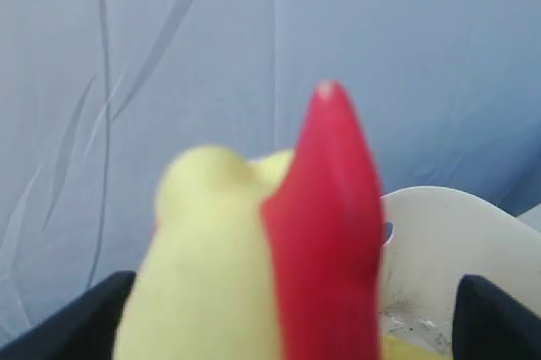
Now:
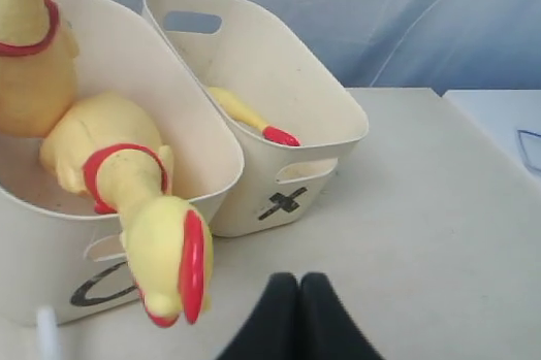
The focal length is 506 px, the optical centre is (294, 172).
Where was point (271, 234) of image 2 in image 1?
out of view
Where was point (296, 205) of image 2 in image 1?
out of view
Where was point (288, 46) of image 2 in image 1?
[508, 238]
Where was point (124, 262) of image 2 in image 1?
out of view
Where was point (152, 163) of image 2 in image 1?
out of view
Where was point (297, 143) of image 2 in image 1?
out of view
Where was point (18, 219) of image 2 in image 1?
out of view
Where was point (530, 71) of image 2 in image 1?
out of view
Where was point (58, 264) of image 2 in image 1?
out of view
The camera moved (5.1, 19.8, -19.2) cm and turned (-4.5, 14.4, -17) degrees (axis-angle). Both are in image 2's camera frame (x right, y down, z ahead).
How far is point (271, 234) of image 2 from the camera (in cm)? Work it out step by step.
Same point in image 1: out of view, so can't triangulate
Estimated depth ≈ 55.0 cm
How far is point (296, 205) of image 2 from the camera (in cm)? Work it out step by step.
Same point in image 1: out of view, so can't triangulate
Estimated depth ≈ 53.5 cm
